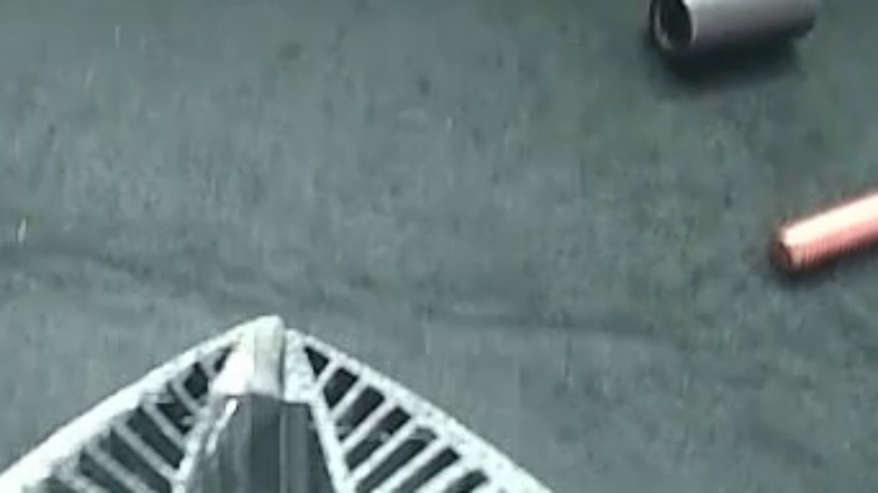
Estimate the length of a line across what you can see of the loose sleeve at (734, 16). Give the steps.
Actual span ≈ 3.8 cm
Edge pixels: (645, 31), (819, 2)
Span in pixels = √((819 - 645)² + (31 - 2)²) = 176 px
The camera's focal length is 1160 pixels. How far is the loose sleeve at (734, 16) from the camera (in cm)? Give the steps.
Distance = focal length × actual span / span in pixels = 1160 × 3.8 / 176 = 25.0 cm
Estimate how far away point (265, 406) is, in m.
0.12
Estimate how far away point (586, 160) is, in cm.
23.5
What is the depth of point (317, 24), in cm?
24.3
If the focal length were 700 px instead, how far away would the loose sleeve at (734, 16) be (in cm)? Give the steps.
Distance = focal length × actual span / span in pixels = 700 × 3.8 / 176 = 15.1 cm
